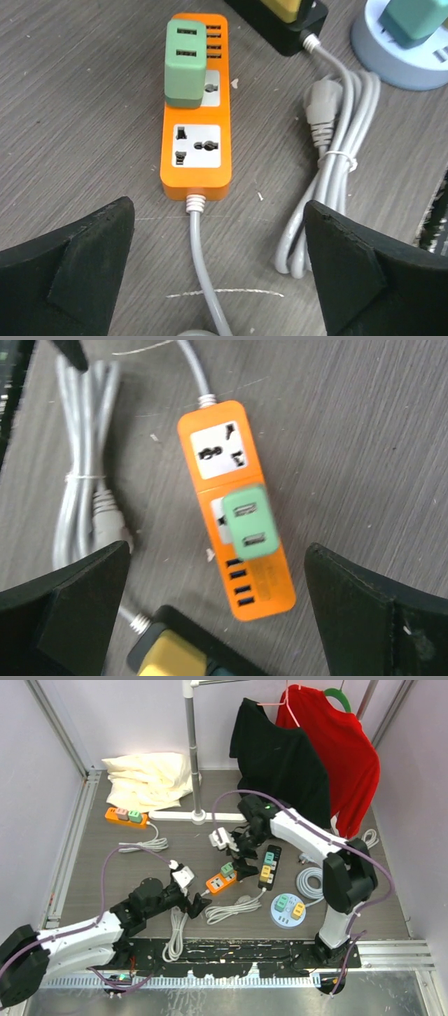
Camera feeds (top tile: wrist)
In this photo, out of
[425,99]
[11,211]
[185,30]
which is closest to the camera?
[185,30]

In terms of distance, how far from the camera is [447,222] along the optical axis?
0.235 m

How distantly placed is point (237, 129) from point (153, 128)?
7.0 centimetres

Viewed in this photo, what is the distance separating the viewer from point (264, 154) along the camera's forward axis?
248 millimetres

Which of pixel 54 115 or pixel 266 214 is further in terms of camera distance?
pixel 54 115

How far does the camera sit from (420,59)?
10.14 inches

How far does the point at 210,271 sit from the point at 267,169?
9.0 centimetres

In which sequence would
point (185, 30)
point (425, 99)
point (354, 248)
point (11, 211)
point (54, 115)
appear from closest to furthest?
point (354, 248) < point (185, 30) < point (11, 211) < point (54, 115) < point (425, 99)

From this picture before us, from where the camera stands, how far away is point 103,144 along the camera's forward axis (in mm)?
242

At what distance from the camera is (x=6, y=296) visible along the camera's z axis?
0.200 feet

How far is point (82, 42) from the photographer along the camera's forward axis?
279 millimetres

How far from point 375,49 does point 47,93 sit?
290mm

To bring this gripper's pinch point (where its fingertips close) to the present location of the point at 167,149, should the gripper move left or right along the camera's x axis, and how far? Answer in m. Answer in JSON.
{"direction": "left", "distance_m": 0.036}

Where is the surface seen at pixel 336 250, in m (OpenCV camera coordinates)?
(0.040, 0.029, 0.106)

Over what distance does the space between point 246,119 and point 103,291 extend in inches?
7.22

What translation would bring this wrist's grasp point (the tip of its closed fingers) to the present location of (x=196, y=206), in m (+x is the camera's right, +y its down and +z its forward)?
(-0.016, 0.008, 0.062)

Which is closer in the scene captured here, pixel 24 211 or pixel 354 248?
pixel 354 248

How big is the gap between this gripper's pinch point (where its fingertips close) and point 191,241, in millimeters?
67

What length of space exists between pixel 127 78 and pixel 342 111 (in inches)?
7.18

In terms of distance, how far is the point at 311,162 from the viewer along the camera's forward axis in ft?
0.812

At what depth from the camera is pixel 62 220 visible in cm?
21.8

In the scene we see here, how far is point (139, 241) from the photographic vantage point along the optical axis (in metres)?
0.216

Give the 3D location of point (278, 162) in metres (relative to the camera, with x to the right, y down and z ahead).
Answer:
(0.045, -0.004, 0.246)

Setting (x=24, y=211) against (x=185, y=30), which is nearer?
(x=185, y=30)

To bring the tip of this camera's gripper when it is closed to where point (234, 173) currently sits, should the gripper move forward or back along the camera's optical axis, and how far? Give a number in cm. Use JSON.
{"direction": "forward", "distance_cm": 9.0}

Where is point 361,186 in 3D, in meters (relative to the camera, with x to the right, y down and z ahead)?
(0.110, 0.015, 0.242)

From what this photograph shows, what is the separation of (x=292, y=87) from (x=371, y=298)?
22.2cm
